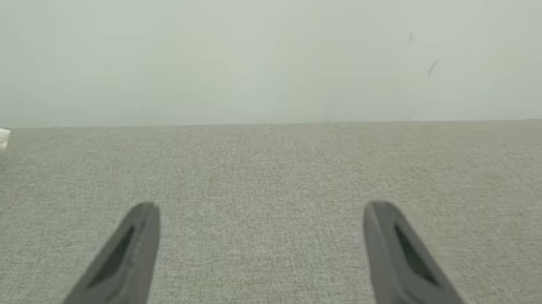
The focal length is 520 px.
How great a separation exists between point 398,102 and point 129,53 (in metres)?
0.307

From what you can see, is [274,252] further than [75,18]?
No

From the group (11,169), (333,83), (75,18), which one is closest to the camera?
(11,169)

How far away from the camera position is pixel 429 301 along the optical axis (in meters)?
0.080

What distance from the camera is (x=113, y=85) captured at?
55.9cm

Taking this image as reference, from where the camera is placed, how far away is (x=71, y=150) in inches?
14.52

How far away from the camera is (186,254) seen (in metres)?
0.264

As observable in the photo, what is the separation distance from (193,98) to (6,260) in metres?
0.343

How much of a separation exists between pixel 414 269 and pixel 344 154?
287mm

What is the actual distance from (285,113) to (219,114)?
75mm

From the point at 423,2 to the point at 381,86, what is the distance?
10.0 centimetres

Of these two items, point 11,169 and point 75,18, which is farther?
point 75,18

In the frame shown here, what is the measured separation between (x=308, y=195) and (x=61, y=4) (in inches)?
13.98

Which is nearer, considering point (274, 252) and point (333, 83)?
point (274, 252)

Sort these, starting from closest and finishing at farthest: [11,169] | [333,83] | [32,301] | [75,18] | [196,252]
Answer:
1. [32,301]
2. [196,252]
3. [11,169]
4. [75,18]
5. [333,83]

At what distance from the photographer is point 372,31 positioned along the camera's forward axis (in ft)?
1.863

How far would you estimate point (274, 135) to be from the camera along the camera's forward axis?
40.1 cm

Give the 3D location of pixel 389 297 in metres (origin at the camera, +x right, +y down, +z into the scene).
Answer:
(0.020, 0.025, 0.088)

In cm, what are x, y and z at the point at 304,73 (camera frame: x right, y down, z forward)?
(3.6, -8.7, 57.9)

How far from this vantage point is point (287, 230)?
0.932 feet

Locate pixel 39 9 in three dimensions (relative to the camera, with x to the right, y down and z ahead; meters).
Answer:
(-0.235, -0.144, 0.517)

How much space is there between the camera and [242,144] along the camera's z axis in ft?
1.258

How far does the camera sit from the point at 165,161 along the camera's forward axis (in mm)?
354
